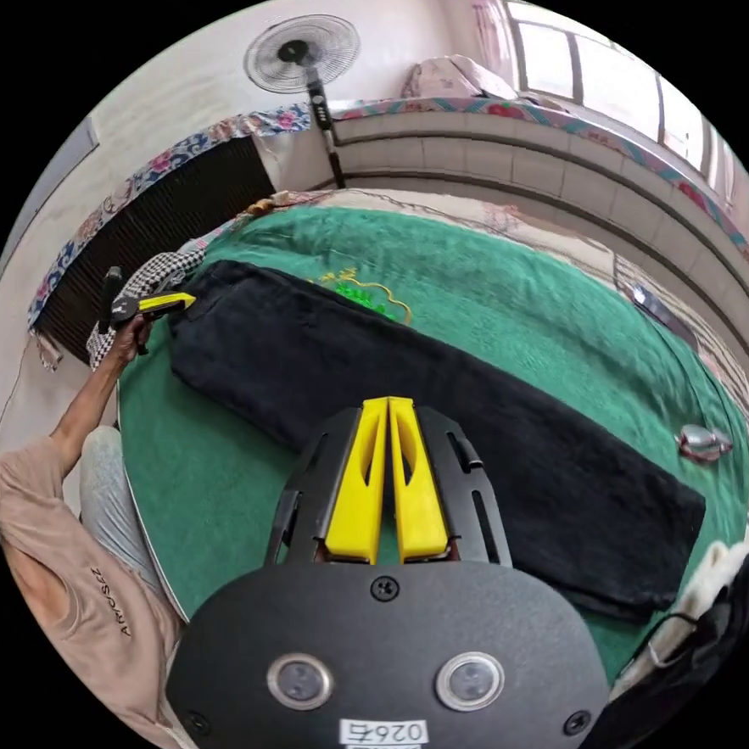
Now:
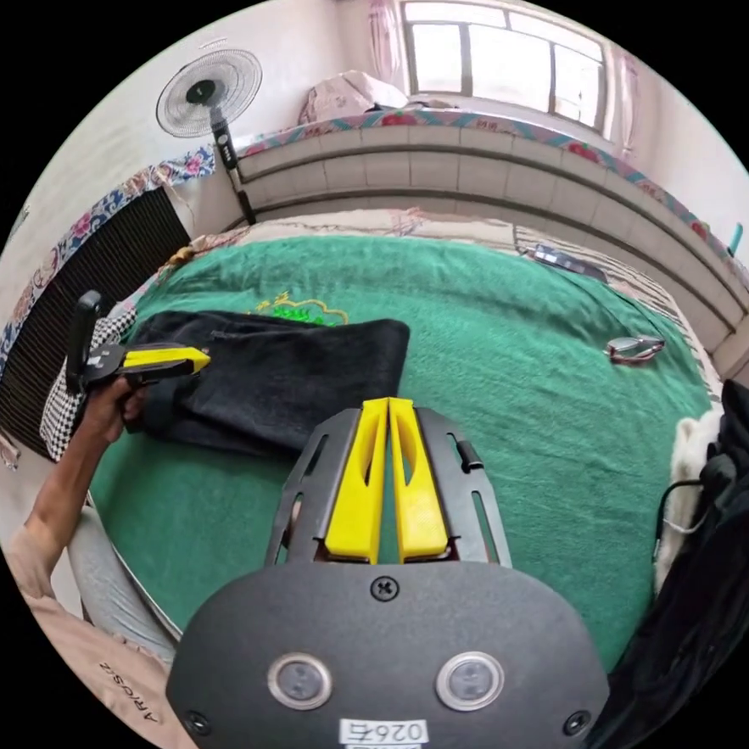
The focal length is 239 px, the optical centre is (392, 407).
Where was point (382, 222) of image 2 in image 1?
[474, 214]
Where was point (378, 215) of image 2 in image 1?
[471, 206]
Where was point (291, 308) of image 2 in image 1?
[354, 287]
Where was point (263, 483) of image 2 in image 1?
[275, 470]
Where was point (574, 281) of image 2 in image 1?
[667, 341]
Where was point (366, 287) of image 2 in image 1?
[439, 284]
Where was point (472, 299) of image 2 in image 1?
[555, 330]
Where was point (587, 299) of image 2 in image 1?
[676, 367]
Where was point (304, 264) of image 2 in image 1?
[380, 242]
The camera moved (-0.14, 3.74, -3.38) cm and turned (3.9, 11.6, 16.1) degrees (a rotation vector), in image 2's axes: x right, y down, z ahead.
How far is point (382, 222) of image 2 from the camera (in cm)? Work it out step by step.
In image 1: (474, 214)
Lens distortion: too large to triangulate
Estimated depth ≈ 50.7 cm
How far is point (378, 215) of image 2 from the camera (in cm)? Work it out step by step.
In image 1: (471, 206)
Lens distortion: too large to triangulate
Estimated depth ≈ 53.6 cm
